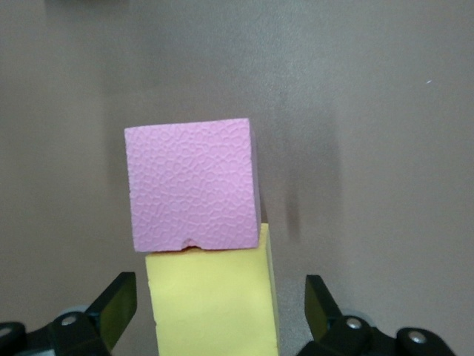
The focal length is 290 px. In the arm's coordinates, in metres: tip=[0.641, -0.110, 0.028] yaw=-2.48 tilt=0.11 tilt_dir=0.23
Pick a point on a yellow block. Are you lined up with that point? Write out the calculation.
Yellow block: at (215, 302)
Going straight down, the gripper lands at: (221, 289)
Error right in the picture ≈ 0.001 m
Error up in the picture ≈ 0.005 m, ignoring height (the point only appears below the landing spot because of the viewpoint)
Picture right, in the arm's axes = (cos(yaw), sin(yaw)) = (cos(-2.48), sin(-2.48)) = (-0.789, -0.614)
Picture up, in the arm's axes = (-sin(yaw), cos(yaw)) = (0.614, -0.789)
Move = error right × picture right + error up × picture up = 0.001 × (-0.789, -0.614) + 0.005 × (0.614, -0.789) = (0.002, -0.005) m
New position = tip + move = (0.641, -0.110) + (0.002, -0.005) = (0.643, -0.115) m
Distance to move = √(0.002² + (-0.005)²) = 0.005 m
Lined up (within 0.02 m)? 0.005 < 0.02, so yes
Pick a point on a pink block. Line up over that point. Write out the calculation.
Pink block: at (193, 181)
Going straight down, the gripper lands at: (221, 289)
Error right in the picture ≈ -0.006 m
Error up in the picture ≈ 0.063 m
Picture right, in the arm's axes = (cos(yaw), sin(yaw)) = (cos(-2.48), sin(-2.48)) = (-0.789, -0.614)
Picture up, in the arm's axes = (-sin(yaw), cos(yaw)) = (0.614, -0.789)
Move = error right × picture right + error up × picture up = -0.006 × (-0.789, -0.614) + 0.063 × (0.614, -0.789) = (0.043, -0.046) m
New position = tip + move = (0.641, -0.110) + (0.043, -0.046) = (0.684, -0.156) m
Distance to move = √(0.043² + (-0.046)²) = 0.063 m
Lined up already (within 0.02 m)? 0.063 ≥ 0.02, so no
